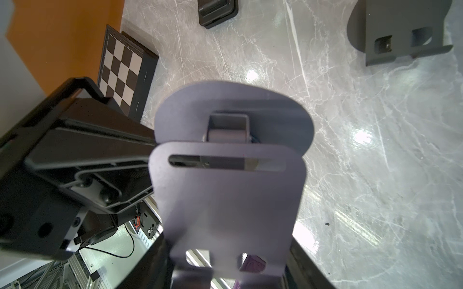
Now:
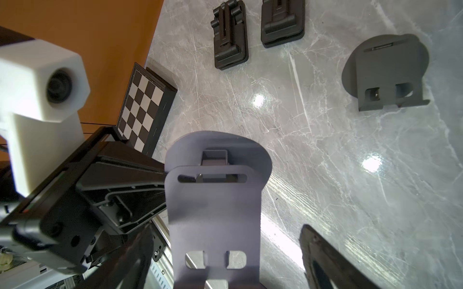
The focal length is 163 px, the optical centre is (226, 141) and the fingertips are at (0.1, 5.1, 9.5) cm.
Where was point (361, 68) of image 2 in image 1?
[372, 14]
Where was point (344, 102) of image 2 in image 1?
[348, 59]
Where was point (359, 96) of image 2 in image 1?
[367, 48]
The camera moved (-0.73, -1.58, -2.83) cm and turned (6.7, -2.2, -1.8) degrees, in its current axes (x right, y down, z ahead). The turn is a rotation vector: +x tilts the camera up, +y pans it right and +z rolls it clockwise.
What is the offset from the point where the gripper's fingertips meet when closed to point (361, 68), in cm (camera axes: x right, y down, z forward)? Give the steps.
Same point in image 1: (372, 14)
Lens distortion: small
Without the rotation = (372, 14) rotated by (-6.7, 2.2, 1.8) degrees = (375, 43)
Shift in y = 43 - 68 = -25 px
Pixels from centre = 43 - 141 = -98 px
Depth = (focal length * move down - pixels from centre * move ahead) / shift = (163 * (-1.58) - (-98) * (-2.83)) / (-25) = (-257.54 - 277.34) / (-25) = -534.88 / (-25) = 21.4 cm
Right of the camera: about 17.9 cm
Down from the camera: about -8.9 cm
Offset = (right, down, depth) - fingertips = (17.9, -8.9, 21.4) - (0.1, 5.1, 9.5) = (17.8, -14.0, 11.9) cm
Between the fingers? no
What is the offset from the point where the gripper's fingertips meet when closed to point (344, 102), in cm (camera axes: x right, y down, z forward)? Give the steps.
Same point in image 1: (348, 59)
Lens distortion: small, but non-square pixels can throw off triangulation
Estimated depth: about 24.4 cm
Right of the camera: about 17.7 cm
Down from the camera: about -5.4 cm
Offset = (right, down, depth) - fingertips = (17.7, -5.4, 24.4) - (0.1, 5.1, 9.5) = (17.6, -10.5, 14.9) cm
Between the fingers? no
